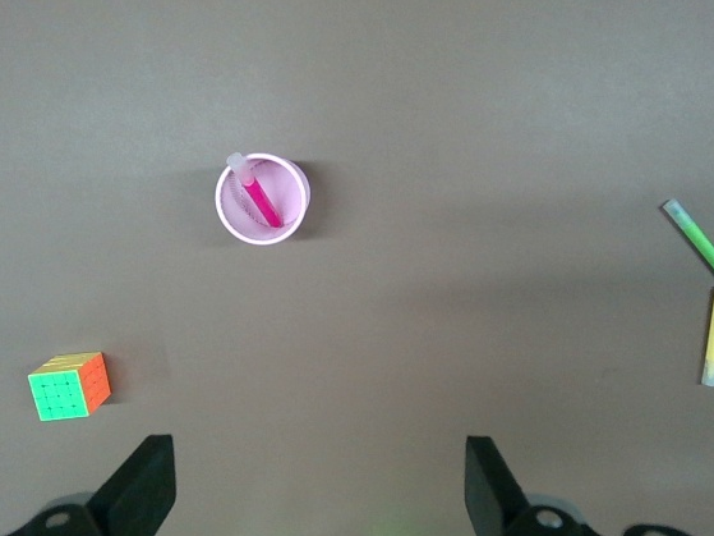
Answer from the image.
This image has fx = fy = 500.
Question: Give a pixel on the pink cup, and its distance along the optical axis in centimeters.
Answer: (x=229, y=211), 52 centimeters

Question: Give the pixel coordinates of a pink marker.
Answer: (x=263, y=201)

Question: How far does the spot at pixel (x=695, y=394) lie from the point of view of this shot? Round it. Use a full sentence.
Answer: By my estimate, the spot at pixel (x=695, y=394) is 65 centimeters from the camera.

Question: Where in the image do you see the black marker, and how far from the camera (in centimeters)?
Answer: I can't spot any black marker.

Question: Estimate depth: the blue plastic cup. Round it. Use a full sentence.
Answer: I don't see the blue plastic cup anywhere in the frame.

